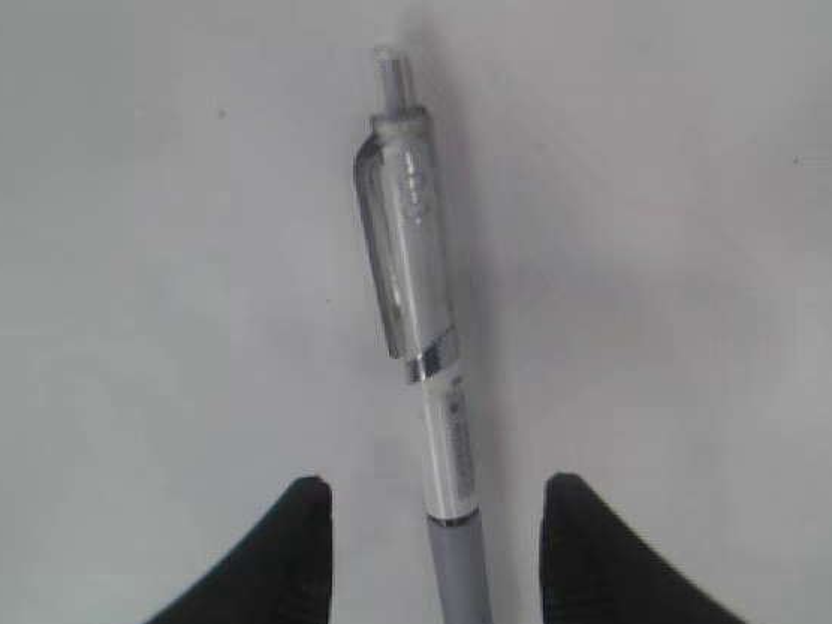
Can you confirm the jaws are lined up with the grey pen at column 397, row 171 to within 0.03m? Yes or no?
no

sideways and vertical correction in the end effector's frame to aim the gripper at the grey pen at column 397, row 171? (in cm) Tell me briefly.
The gripper should go 0.7cm left and 5.2cm up.

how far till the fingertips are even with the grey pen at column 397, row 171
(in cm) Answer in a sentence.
Moving straight along its axis, the tool tip reaches the level of the grey pen at column 397, row 171 after 4.0cm.

